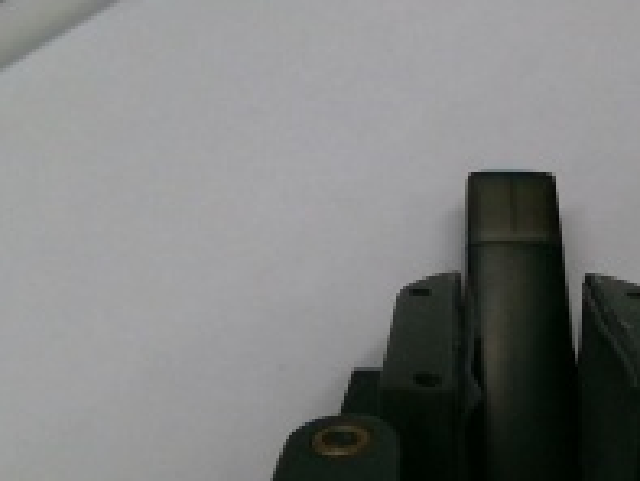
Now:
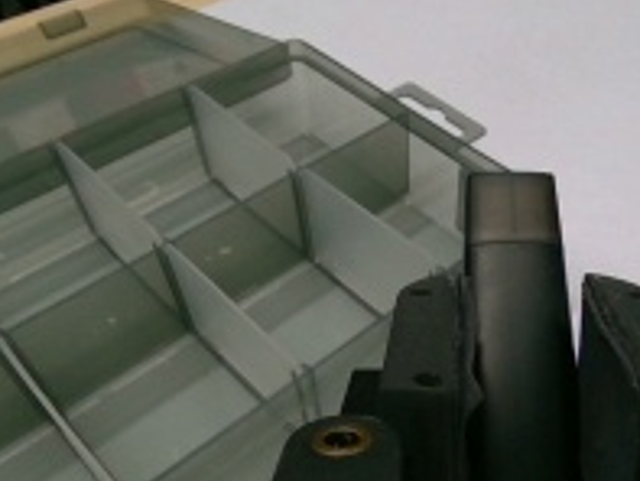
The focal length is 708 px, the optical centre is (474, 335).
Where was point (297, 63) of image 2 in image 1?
out of view
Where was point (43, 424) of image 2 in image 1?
out of view
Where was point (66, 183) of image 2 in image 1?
out of view
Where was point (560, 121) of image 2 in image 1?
out of view
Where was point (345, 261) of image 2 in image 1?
out of view
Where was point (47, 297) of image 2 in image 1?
out of view
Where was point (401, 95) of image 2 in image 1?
out of view
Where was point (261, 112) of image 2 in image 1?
out of view
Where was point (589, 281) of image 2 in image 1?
on the gripper
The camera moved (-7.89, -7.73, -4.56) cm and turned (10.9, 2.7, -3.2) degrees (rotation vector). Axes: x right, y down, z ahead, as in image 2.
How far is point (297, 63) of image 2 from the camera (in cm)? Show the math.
Match in image 1: out of view, so can't triangulate
Estimated depth ≈ 27.4 cm
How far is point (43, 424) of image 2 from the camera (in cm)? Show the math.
Match in image 1: out of view, so can't triangulate
Estimated depth ≈ 20.6 cm
